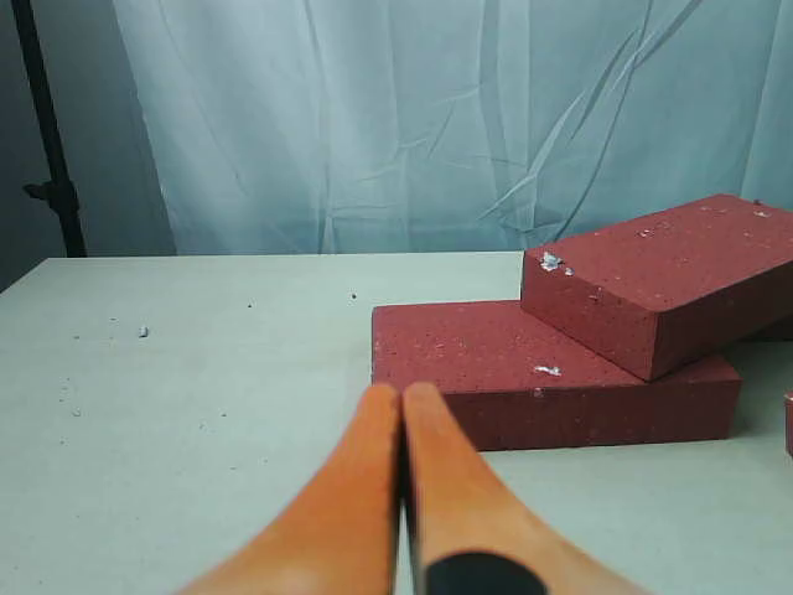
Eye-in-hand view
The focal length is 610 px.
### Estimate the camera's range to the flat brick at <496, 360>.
Its depth is about 41.7 centimetres.

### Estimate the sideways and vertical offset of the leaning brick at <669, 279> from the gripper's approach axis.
The in-plane displacement from the gripper axis to the leaning brick at <669, 279> amounts to 18.1 centimetres right and 7.8 centimetres down.

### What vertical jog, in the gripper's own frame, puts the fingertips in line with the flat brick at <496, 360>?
The up/down move of the end effector in its own frame that lines it up with the flat brick at <496, 360> is 13.3 centimetres down.

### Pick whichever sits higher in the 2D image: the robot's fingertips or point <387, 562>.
The robot's fingertips are higher in the 2D image.

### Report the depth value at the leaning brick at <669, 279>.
Depth: 40.9 centimetres.

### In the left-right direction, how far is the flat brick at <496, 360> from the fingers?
Roughly 6.8 centimetres right for the flat brick at <496, 360>.

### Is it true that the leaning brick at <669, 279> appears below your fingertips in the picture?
No.

